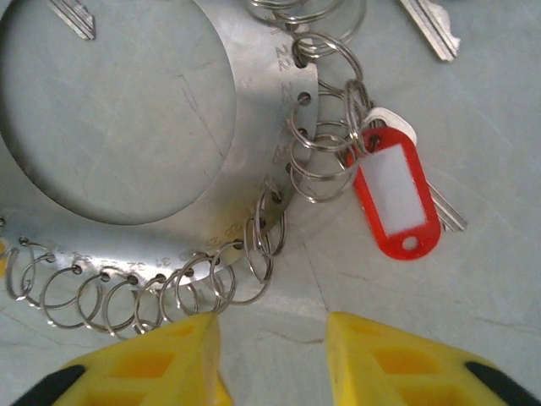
If the image is rotated 180 degrees, which side of the silver key at 79,14 does the red tag at 391,186 end up on: left or right?
Left
After releasing the silver key at 79,14, which way in the camera image should the wrist move to get to the red tag at 391,186, left or right?
Right
